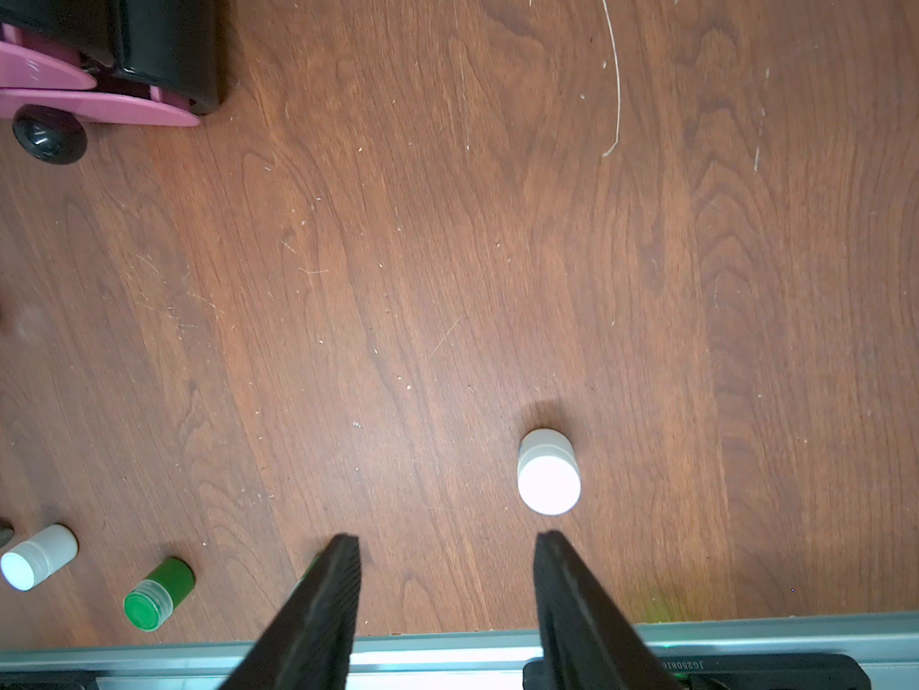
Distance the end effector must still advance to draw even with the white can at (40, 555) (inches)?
Roughly 5.6 inches.
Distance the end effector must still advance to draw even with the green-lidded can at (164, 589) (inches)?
Roughly 4.8 inches.
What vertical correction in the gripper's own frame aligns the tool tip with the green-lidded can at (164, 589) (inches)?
8.2 inches down.
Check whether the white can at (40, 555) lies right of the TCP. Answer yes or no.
No.
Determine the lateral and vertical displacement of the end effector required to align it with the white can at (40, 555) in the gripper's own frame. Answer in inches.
13.2 inches left / 7.9 inches down.
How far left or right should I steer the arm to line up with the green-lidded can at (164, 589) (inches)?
8.8 inches left.
